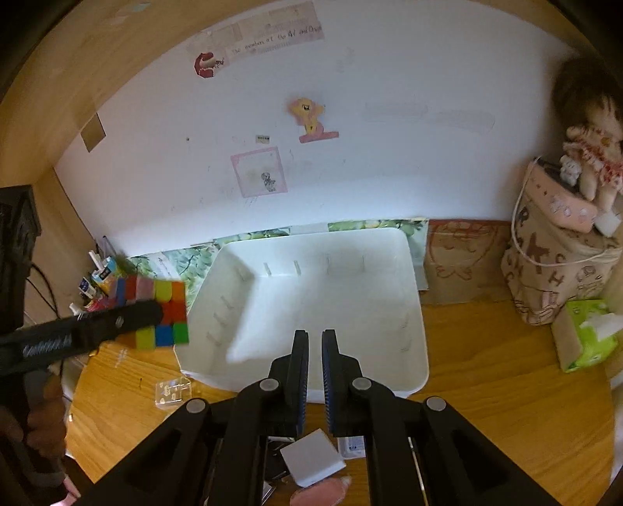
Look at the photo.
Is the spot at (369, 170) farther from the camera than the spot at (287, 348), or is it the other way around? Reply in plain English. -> From the camera's viewpoint, the farther of the spot at (369, 170) and the spot at (287, 348) is the spot at (287, 348).
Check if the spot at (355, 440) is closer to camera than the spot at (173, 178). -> yes
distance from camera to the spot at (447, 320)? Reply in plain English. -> In this image, the depth of the spot at (447, 320) is roughly 31.6 cm.
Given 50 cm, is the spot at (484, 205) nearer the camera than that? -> yes
